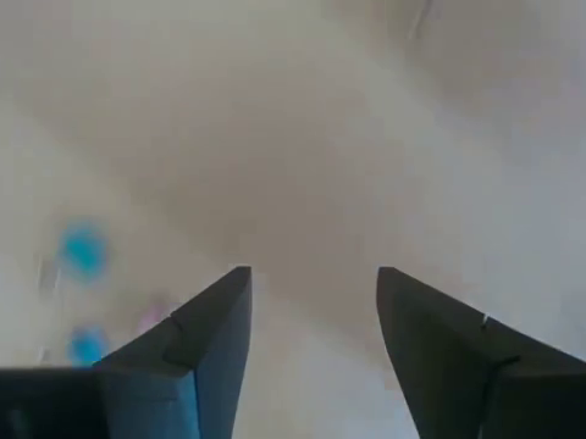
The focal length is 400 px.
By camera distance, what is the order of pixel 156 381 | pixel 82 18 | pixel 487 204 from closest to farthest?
pixel 156 381, pixel 82 18, pixel 487 204

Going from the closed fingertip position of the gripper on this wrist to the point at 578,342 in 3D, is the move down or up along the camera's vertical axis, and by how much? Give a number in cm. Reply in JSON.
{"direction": "down", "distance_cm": 3.3}

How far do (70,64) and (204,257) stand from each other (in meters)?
0.08

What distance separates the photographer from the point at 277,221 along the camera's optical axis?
0.488 feet

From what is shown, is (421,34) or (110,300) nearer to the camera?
(421,34)

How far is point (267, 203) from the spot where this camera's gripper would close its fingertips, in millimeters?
48

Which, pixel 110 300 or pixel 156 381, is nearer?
pixel 156 381

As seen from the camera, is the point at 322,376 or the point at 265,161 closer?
the point at 265,161

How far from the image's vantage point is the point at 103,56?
0.432ft

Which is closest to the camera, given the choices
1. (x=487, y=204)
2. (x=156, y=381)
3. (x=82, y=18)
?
(x=156, y=381)

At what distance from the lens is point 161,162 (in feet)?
0.47

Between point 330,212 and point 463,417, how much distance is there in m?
0.09

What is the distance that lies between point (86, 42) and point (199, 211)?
6.9 centimetres

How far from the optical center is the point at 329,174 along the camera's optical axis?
145 millimetres

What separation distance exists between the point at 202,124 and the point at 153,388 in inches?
4.33

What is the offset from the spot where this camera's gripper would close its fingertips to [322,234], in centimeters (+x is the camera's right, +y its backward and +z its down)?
(0.3, -4.1, -1.3)

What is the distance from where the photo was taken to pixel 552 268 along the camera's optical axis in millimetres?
157

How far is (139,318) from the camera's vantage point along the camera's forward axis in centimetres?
15.7

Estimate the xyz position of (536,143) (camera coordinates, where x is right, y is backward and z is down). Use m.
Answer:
(0.089, -0.144, -0.028)

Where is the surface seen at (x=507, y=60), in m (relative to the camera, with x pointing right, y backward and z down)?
(0.074, -0.137, -0.055)

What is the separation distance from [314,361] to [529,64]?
13.7 centimetres

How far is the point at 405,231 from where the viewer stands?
15.1 cm

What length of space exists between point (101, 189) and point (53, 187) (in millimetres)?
18

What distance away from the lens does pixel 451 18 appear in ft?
0.44

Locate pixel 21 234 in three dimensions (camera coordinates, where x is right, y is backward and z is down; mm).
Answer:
(-103, -146, 6)

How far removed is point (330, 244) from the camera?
5.97 inches

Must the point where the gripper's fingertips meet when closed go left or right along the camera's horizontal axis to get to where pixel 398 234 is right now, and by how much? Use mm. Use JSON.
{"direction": "right", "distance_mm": 32}
